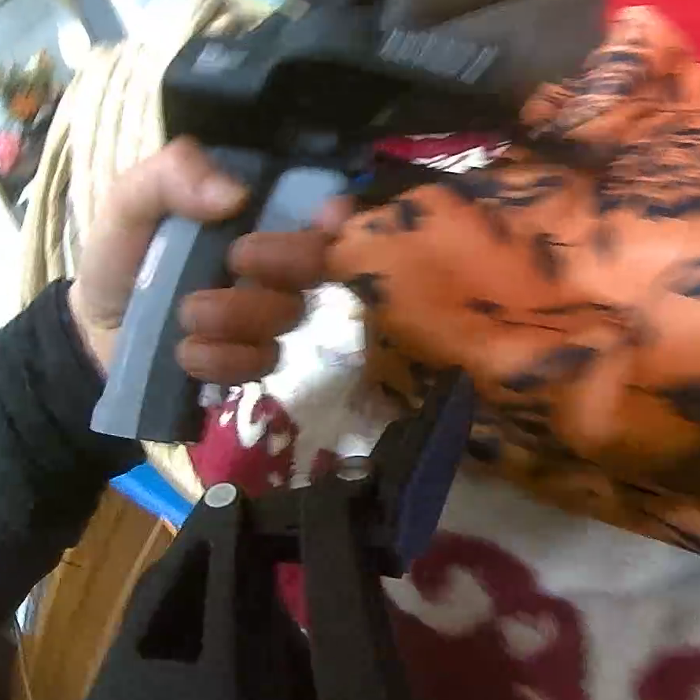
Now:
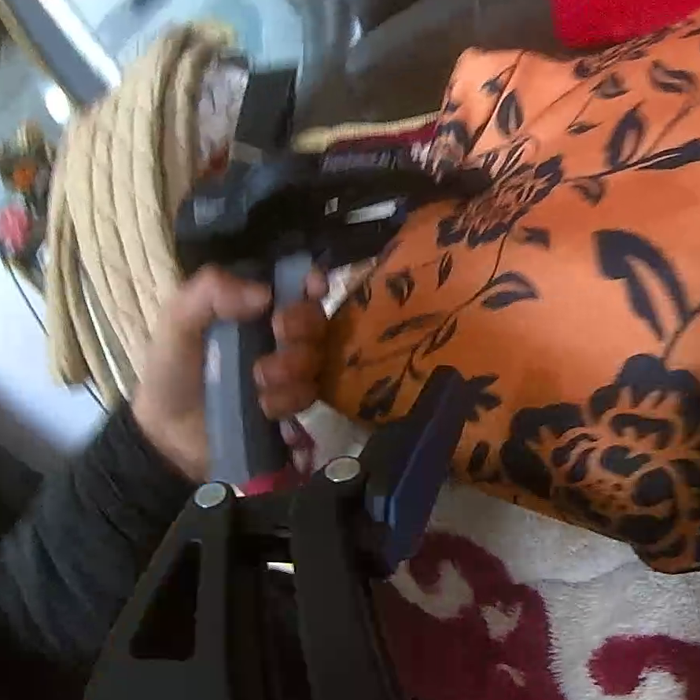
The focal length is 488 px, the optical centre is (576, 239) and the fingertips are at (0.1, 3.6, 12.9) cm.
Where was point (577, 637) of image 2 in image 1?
[620, 654]
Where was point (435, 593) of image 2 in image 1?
[441, 602]
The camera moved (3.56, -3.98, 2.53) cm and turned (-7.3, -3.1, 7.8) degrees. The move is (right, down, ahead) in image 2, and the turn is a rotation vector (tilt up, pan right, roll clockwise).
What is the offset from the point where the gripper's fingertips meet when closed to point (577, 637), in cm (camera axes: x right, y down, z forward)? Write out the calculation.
Match in image 1: (620, 654)
Lens distortion: too large to triangulate
Depth by eye ≈ 13.9 cm
Right of the camera ≈ 0.0 cm
Down from the camera ≈ 15.1 cm
Offset = (right, down, depth) − fingertips = (0.0, 15.1, 13.9) − (0.1, 3.6, 12.9) = (-0.1, 11.5, 1.0) cm
Between the fingers? no
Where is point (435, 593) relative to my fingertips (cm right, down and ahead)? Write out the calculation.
Match in image 1: (441, 602)
Lens distortion: too large to triangulate
Depth by eye ≈ 16.6 cm
Right of the camera ≈ -6.2 cm
Down from the camera ≈ 15.6 cm
Offset = (right, down, depth) − fingertips = (-6.2, 15.6, 16.6) − (0.1, 3.6, 12.9) = (-6.3, 12.0, 3.7) cm
Between the fingers? no
